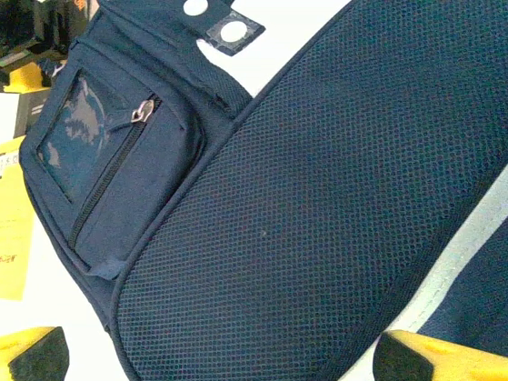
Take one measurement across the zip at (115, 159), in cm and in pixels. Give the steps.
Real span ≈ 10.3 cm
Endpoints: (69, 237), (155, 94)
Span in pixels = √((155 − 69)² + (237 − 94)²) = 167 px
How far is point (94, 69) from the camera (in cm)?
24.6
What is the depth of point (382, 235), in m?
0.126
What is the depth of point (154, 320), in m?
0.164
